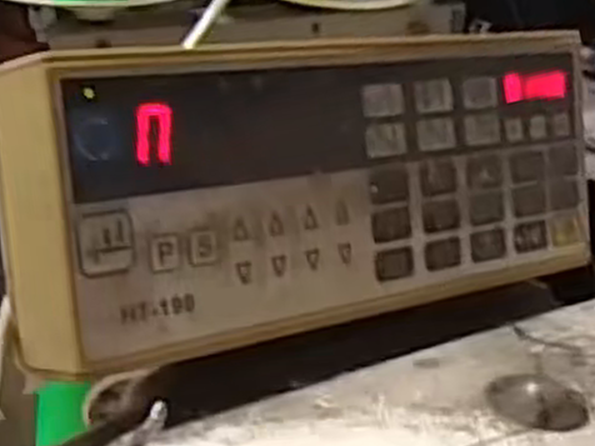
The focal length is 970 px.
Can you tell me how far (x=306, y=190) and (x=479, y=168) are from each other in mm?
73

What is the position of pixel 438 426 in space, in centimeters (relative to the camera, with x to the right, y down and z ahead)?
(3.8, 5.5, 26.7)

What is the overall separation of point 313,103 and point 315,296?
0.059 metres

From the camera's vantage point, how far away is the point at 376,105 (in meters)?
0.310

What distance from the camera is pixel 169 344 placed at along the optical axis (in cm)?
27.1

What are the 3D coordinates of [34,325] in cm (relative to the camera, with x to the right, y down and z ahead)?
(-7.0, 2.7, 25.2)

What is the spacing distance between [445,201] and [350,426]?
96mm

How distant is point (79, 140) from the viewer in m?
0.249

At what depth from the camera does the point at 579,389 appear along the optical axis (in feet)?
0.966

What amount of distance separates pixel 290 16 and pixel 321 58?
10.85 inches

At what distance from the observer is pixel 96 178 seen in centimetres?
25.3

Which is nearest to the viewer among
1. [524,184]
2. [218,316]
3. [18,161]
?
[18,161]

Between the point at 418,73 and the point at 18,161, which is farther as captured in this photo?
the point at 418,73

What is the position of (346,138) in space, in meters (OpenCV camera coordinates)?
(0.015, -0.026, 0.302)

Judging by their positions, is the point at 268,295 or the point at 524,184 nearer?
the point at 268,295

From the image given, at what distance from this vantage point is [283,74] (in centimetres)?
28.9

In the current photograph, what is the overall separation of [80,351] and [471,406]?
0.110 meters

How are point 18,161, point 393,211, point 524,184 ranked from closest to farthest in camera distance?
1. point 18,161
2. point 393,211
3. point 524,184

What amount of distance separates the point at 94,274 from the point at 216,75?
6.7 cm

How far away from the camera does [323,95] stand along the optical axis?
11.70 inches

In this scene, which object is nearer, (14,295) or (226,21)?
(14,295)

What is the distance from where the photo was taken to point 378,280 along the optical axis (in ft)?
1.029

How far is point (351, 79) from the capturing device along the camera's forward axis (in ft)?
0.994
